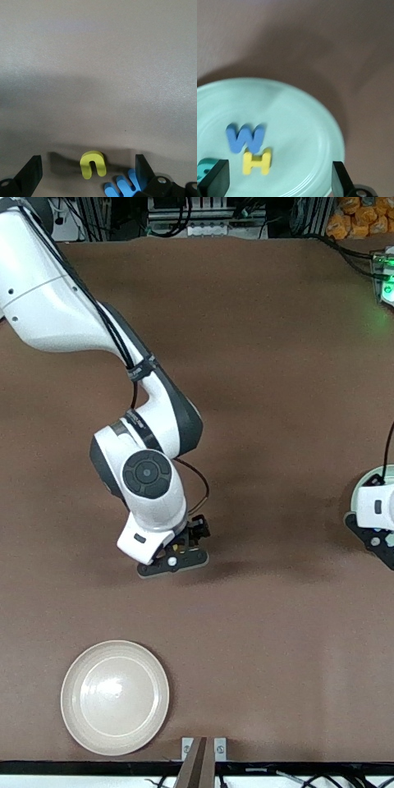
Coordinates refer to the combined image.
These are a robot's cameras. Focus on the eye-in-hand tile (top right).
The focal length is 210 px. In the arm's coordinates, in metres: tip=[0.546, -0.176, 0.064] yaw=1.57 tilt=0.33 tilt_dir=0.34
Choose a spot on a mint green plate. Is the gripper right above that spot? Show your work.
Mint green plate: at (298, 120)
Going straight down, the gripper lands at: (276, 129)
Error right in the image ~ 0.023 m
Error up in the image ~ 0.009 m
Image right, in the arm's axes = (cos(yaw), sin(yaw)) = (cos(1.57), sin(1.57)) = (0.001, 1.000)
Image up, in the arm's axes = (-sin(yaw), cos(yaw)) = (-1.000, 0.001)
Move = error right * image right + error up * image up = 0.023 * (0.001, 1.000) + 0.009 * (-1.000, 0.001) = (-0.009, 0.023) m
Goal = tip + move = (0.546, -0.176) + (-0.009, 0.023) = (0.537, -0.153) m
Distance to move = sqrt((-0.009)**2 + 0.023**2) = 0.025 m
Lined up (within 0.02 m)? 0.025 >= 0.02, so no
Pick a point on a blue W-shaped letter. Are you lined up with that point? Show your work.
Blue W-shaped letter: at (245, 136)
Going straight down, the gripper lands at: (276, 129)
Error right in the image ~ -0.033 m
Error up in the image ~ -0.002 m
Image right, in the arm's axes = (cos(yaw), sin(yaw)) = (cos(1.57), sin(1.57)) = (0.001, 1.000)
Image up, in the arm's axes = (-sin(yaw), cos(yaw)) = (-1.000, 0.001)
Move = error right * image right + error up * image up = -0.033 * (0.001, 1.000) + (-0.002) * (-1.000, 0.001) = (0.002, -0.033) m
Goal = tip + move = (0.546, -0.176) + (0.002, -0.033) = (0.548, -0.209) m
Distance to move = sqrt(0.002**2 + (-0.033)**2) = 0.033 m
Lined up (within 0.02 m)? 0.033 >= 0.02, so no
